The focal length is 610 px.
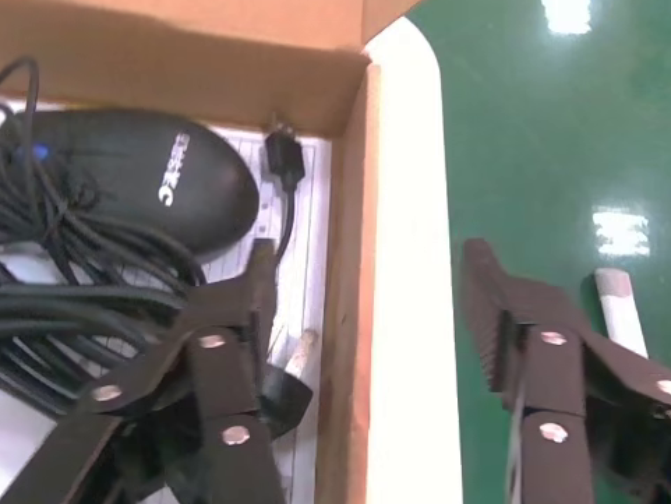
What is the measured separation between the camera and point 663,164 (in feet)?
3.742

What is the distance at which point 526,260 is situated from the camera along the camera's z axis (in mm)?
1022

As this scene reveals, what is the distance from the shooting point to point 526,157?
1.091 metres

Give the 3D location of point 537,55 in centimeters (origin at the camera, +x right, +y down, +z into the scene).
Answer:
(39.3, -38.3, 117.5)

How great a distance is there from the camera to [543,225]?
105.0cm

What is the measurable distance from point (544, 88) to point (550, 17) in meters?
0.177

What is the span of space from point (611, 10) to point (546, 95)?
0.289m

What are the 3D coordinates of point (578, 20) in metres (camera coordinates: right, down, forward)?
(0.493, -0.471, 1.226)

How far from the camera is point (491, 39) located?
1.167 m

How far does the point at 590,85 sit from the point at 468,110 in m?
0.273

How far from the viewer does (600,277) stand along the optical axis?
0.993 meters

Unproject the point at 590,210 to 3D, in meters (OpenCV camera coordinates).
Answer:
(0.454, -0.074, 1.077)

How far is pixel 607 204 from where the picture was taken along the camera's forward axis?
1.087 m

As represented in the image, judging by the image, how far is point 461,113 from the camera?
3.601ft

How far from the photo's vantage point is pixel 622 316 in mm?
969
